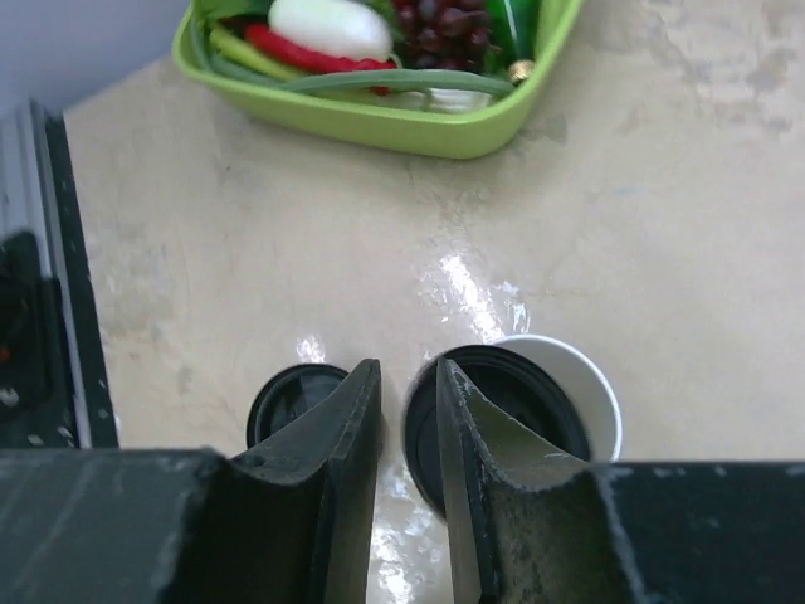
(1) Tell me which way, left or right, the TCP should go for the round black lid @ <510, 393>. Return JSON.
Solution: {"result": "right"}
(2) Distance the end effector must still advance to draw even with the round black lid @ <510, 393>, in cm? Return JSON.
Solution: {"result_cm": 3.0}
